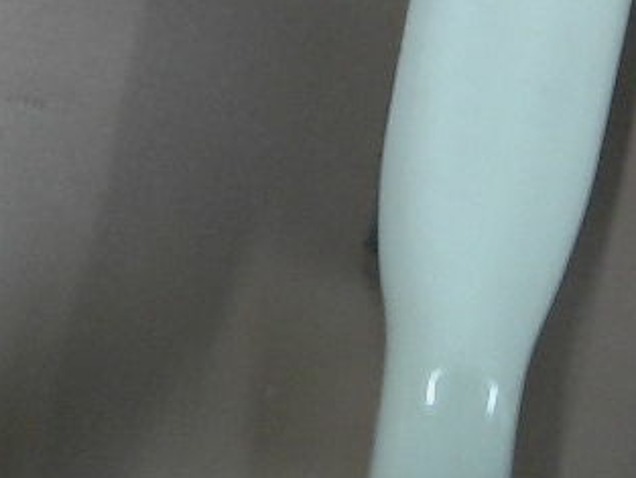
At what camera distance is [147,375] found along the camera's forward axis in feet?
0.719

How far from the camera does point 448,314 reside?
0.162 meters

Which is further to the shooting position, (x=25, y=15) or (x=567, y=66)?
(x=25, y=15)

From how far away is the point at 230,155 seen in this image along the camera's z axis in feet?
0.725

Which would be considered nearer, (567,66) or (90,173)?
(567,66)

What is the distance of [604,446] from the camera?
0.221m

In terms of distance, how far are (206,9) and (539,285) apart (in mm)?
106

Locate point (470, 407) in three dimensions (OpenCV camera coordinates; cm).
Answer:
(2.6, 2.9, 16.1)

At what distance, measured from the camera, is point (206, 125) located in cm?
22.1

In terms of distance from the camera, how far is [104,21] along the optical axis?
221mm

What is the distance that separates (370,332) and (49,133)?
8.9 centimetres

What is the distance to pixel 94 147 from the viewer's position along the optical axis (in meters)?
0.220

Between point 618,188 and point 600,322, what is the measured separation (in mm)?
32

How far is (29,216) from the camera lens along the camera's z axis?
220 mm

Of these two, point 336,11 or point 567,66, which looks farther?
point 336,11

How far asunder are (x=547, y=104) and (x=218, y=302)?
9.2 cm

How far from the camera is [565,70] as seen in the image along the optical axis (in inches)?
6.48

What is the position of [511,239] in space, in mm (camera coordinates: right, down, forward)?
(33, 0, 163)

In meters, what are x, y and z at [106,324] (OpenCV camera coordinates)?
(-0.049, 0.020, 0.219)

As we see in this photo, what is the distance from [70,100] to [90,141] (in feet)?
0.035

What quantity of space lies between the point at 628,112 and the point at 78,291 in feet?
0.445
